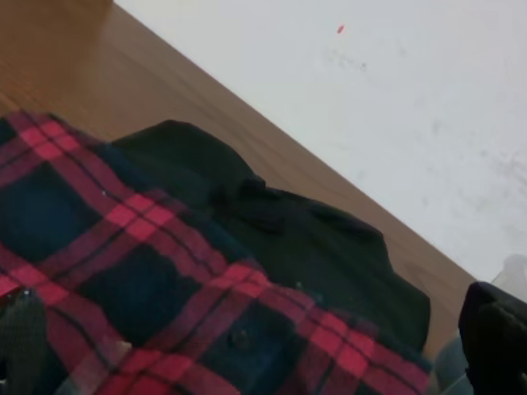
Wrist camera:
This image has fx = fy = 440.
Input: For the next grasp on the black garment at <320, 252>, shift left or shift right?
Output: Right, as far as I can tell.
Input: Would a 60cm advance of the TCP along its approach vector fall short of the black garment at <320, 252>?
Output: Nope.
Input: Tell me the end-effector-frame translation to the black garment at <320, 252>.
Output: Go 6.7cm to the right, 17.5cm down and 23.6cm forward.
